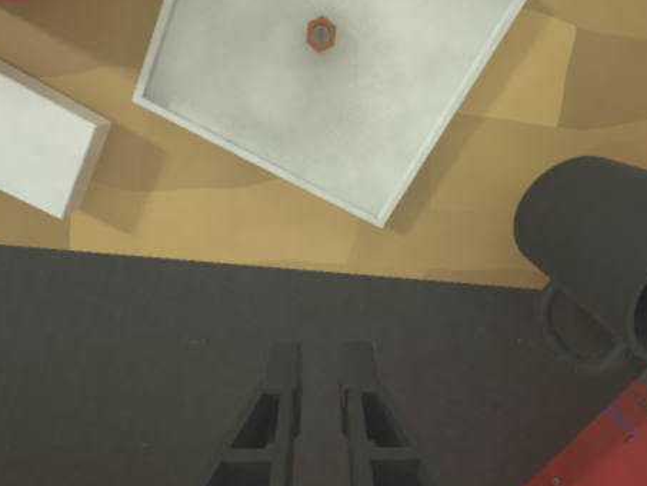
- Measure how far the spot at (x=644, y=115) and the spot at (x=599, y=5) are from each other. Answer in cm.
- 7.8 cm
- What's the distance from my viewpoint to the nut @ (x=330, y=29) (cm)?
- 21.7 cm
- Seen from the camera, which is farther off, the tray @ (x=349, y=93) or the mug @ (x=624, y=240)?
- the tray
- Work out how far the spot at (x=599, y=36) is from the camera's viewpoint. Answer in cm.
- 23.3 cm
